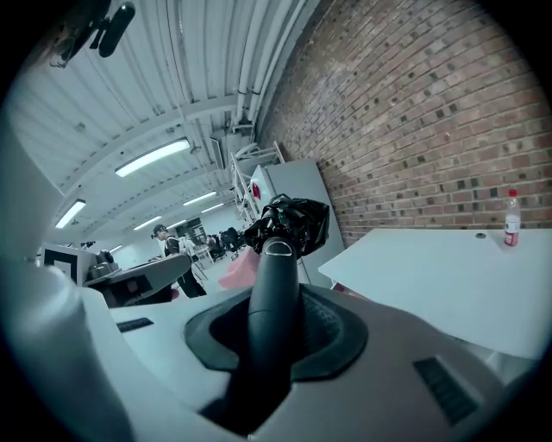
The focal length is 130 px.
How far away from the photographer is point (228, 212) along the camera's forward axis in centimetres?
459.3

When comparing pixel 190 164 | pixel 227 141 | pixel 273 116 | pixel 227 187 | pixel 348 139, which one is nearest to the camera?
pixel 348 139

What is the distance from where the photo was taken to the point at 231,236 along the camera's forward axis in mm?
4564

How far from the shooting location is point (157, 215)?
3403 mm

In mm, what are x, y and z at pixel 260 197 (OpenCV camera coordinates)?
(-166, -208, 1176)

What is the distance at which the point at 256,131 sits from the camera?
211.7 centimetres

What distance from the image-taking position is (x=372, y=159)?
0.720 meters

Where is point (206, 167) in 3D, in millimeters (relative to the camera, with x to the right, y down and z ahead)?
(-1822, -1326, 2946)

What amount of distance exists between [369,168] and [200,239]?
5024 millimetres

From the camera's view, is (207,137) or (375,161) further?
(207,137)

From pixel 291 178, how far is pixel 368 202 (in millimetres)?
645

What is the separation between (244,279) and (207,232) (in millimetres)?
3339

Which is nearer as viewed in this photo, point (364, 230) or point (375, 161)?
point (375, 161)

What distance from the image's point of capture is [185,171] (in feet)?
9.038

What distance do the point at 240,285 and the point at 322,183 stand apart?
1.619 meters

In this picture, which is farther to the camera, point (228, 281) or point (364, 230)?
point (228, 281)

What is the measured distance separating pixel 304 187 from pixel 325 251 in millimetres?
605

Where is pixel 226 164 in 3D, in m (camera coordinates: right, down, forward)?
(-1.223, -1.312, 2.825)

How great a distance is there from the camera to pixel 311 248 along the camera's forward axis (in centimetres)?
13.3

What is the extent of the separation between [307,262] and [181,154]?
2994mm

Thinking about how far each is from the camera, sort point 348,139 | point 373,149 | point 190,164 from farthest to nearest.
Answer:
point 190,164
point 348,139
point 373,149

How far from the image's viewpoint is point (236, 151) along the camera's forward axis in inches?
94.40

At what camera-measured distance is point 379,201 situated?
794mm
